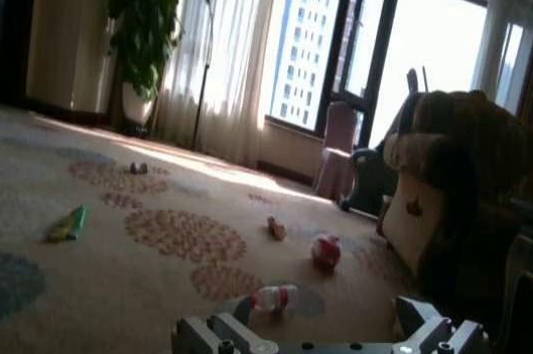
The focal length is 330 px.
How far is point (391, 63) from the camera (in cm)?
430.2
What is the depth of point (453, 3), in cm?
421.8
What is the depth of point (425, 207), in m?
1.860
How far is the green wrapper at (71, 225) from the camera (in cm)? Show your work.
Actual span ≈ 16.5 cm
Edges: (49, 241), (86, 216)
Span in the image = √((86 − 49)² + (241 − 216)²) = 45 px
Depth = focal length × actual span ÷ span in the image = 330 × 16.5 ÷ 45 = 121.0 cm
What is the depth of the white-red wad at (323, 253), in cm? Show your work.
Actual span ≈ 14.9 cm
Edges: (311, 253), (341, 253)
Span in the image = 341 − 311 = 30 px
Depth = focal length × actual span ÷ span in the image = 330 × 14.9 ÷ 30 = 163.9 cm
